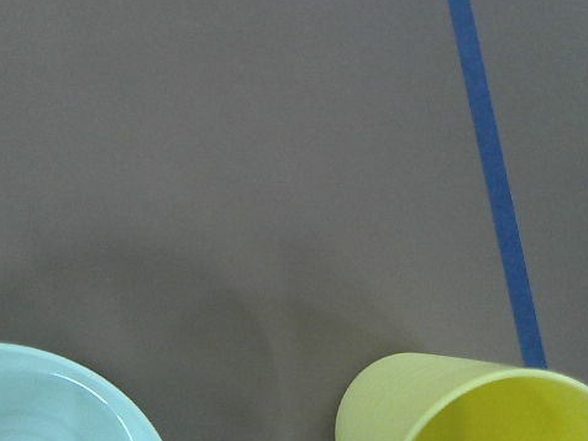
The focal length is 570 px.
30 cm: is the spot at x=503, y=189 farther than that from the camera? no
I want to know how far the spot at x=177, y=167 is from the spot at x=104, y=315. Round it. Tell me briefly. The distance is about 6 cm.
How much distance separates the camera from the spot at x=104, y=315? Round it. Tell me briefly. It's about 21 cm away.
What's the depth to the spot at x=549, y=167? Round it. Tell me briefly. It's roughly 24 cm from the lens.
